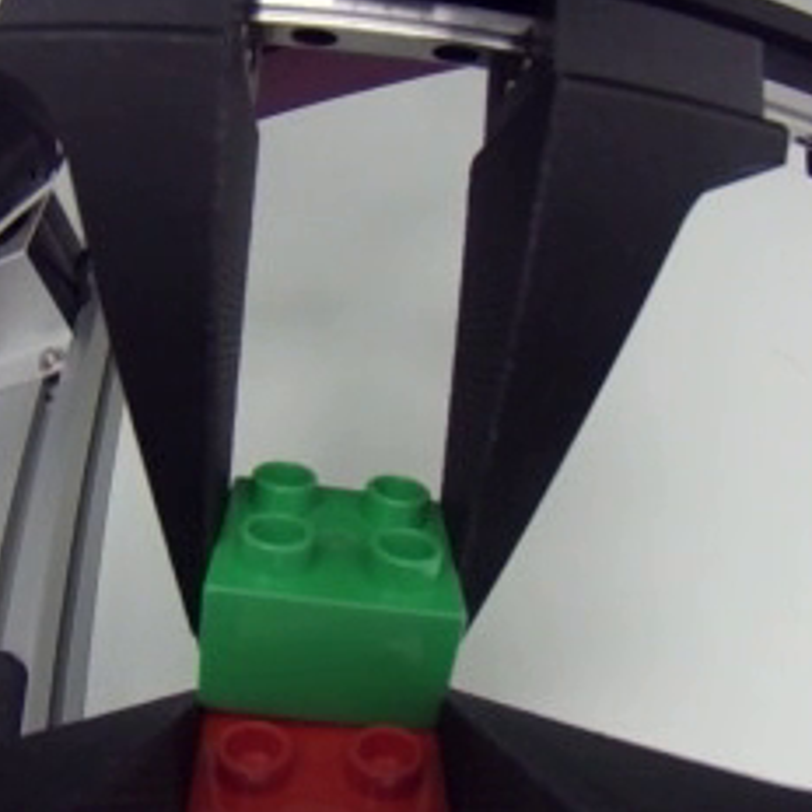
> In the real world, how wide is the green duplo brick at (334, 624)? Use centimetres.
3.0 cm.
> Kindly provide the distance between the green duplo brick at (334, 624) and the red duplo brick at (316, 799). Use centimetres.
2.2 cm.
